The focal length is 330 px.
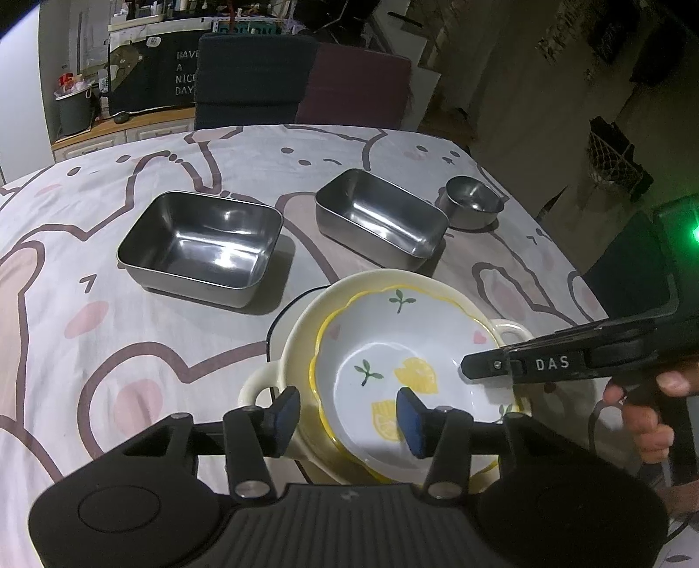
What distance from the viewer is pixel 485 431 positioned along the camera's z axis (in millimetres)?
90

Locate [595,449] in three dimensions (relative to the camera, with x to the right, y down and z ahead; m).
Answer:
(0.288, 0.152, 0.278)

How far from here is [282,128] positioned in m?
0.486

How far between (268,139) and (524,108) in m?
2.586

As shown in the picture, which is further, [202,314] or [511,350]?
[202,314]

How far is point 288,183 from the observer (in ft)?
1.296

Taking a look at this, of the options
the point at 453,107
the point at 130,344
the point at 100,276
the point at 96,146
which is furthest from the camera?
the point at 453,107

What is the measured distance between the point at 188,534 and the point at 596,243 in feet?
8.296

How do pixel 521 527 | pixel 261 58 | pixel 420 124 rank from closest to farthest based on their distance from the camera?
1. pixel 521 527
2. pixel 261 58
3. pixel 420 124

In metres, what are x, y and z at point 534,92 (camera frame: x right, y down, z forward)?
(1.467, -1.787, 1.794)

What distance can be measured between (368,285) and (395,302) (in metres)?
0.026

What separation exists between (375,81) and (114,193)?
1.865m

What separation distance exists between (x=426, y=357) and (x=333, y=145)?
40.3cm

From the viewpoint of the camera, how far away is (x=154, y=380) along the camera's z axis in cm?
21.8

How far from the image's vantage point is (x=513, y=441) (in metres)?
0.077

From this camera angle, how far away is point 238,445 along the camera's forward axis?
0.079 meters

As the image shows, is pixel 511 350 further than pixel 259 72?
No

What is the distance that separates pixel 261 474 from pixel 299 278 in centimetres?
25.6

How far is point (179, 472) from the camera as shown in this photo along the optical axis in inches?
2.41

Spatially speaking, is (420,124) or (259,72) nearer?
(259,72)

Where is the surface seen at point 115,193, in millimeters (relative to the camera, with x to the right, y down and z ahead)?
(-296, -160, 316)

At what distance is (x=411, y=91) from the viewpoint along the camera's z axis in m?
1.899

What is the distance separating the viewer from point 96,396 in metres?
0.195
